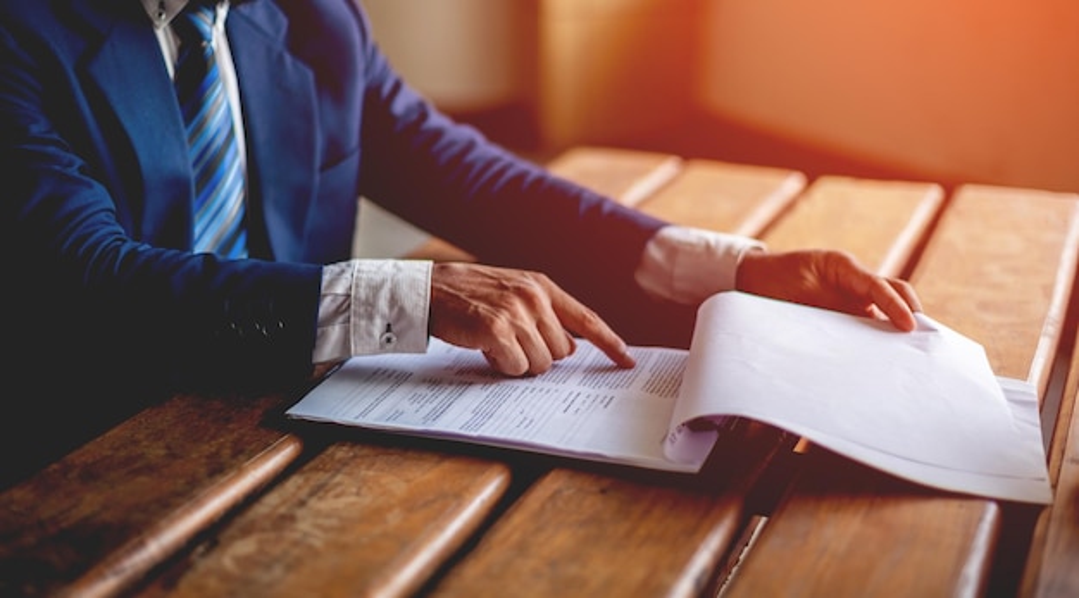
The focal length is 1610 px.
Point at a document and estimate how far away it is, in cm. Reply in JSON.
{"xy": [721, 379], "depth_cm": 80.2}
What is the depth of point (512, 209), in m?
1.13
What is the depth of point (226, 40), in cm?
108.5
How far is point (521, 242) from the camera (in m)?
1.12
